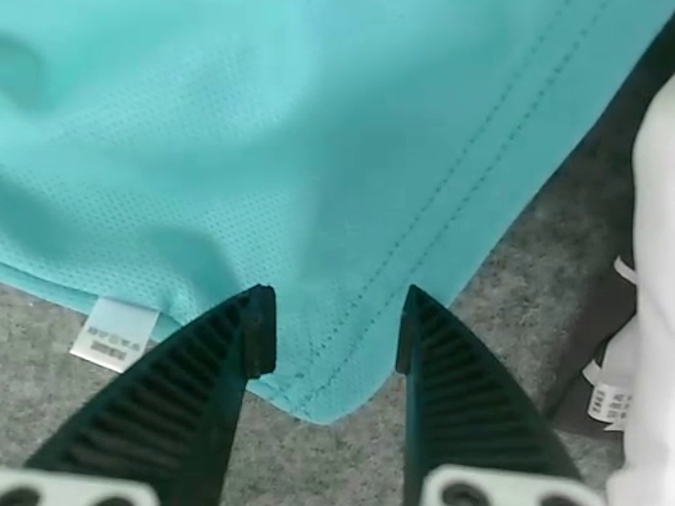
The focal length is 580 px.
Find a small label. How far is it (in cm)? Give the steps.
Position in the image: (115, 332)
Endpoints: (101, 366), (126, 303)
Apparent span = √((126 - 101)² + (366 - 303)²) = 68 px
Actual span ≈ 1.8 cm
Depth = focal length · actual span / apparent span = 580 · 1.8 / 68 = 15.4 cm
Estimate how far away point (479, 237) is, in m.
0.141
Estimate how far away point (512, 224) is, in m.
0.144
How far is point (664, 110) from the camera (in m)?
0.108
